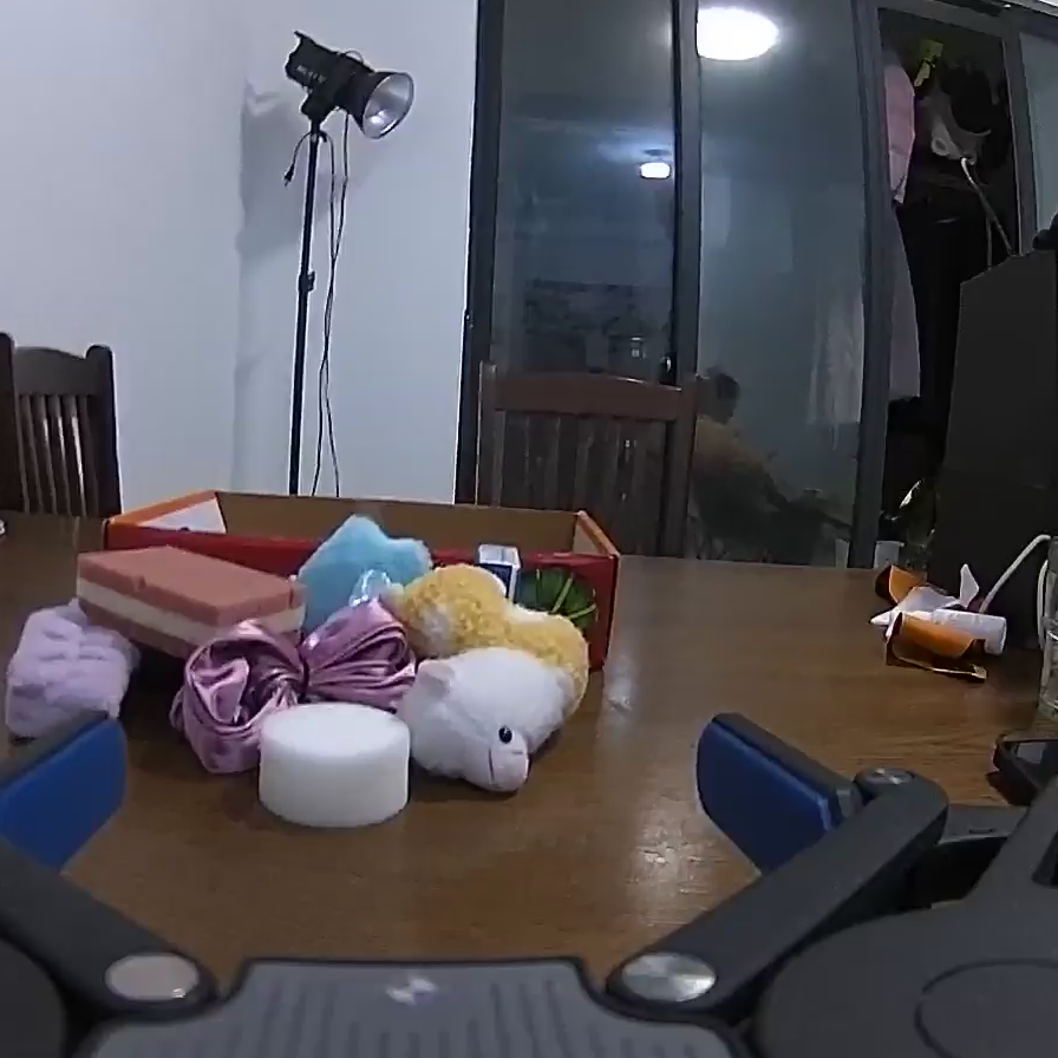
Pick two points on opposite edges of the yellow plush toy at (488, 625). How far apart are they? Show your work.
Actual size ~ 10.7 cm
Edges: (387, 590), (589, 661)
Apparent size = sqrt((589 - 387)**2 + (661 - 590)**2) = 214 px
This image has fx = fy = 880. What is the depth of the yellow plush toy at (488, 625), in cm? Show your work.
Distance = focal length * actual size / apparent size = 880 * 10.7 / 214 = 44.0 cm
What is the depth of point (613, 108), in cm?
226.2
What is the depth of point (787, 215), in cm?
223.8
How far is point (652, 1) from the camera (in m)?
2.193
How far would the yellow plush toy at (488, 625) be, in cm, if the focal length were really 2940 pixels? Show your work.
Distance = focal length * actual size / apparent size = 2940 * 10.7 / 214 = 147.0 cm
